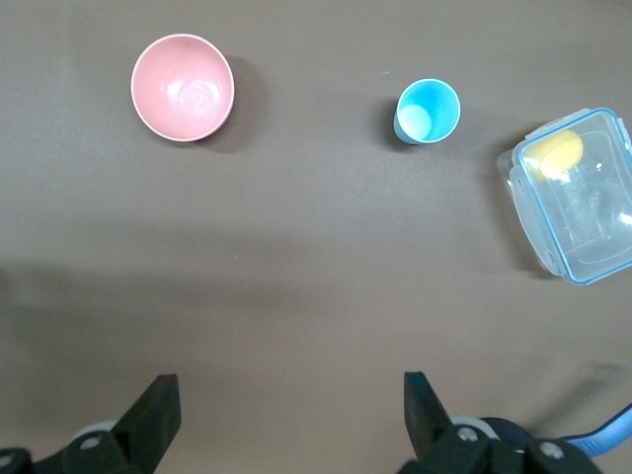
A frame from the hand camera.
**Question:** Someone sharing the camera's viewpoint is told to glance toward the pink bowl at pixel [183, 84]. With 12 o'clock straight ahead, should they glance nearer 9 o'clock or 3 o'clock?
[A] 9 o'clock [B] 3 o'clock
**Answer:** [A]

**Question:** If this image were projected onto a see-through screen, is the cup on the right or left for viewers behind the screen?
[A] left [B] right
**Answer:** [A]

